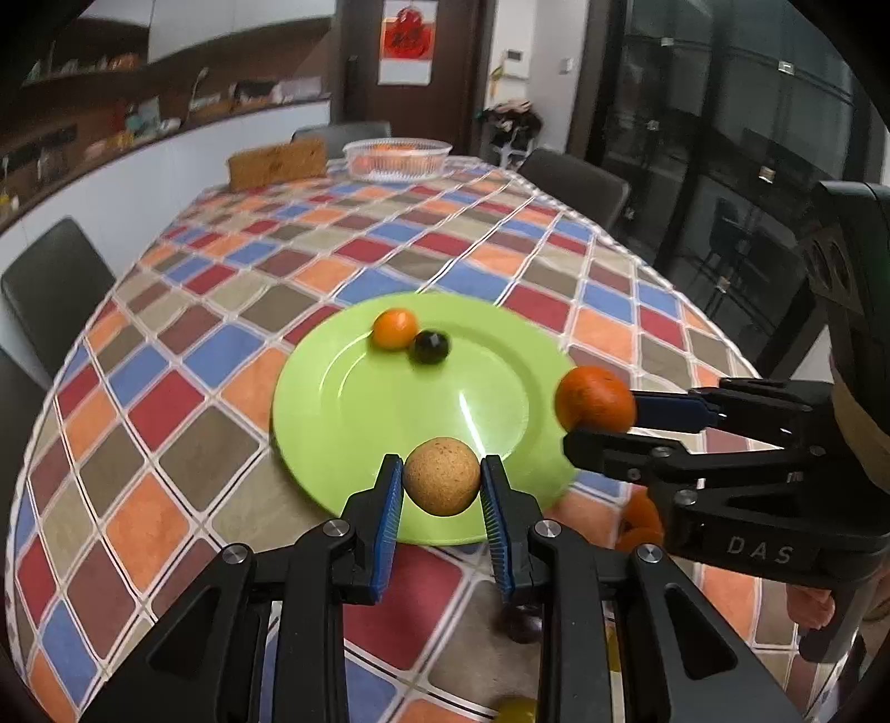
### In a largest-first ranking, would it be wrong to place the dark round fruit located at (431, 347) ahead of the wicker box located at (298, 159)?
yes

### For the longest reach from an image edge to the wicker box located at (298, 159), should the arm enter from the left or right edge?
right

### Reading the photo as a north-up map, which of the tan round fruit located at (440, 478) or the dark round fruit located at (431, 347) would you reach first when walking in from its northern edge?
the dark round fruit

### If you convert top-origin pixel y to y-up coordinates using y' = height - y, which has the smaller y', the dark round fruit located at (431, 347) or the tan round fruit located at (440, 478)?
the tan round fruit

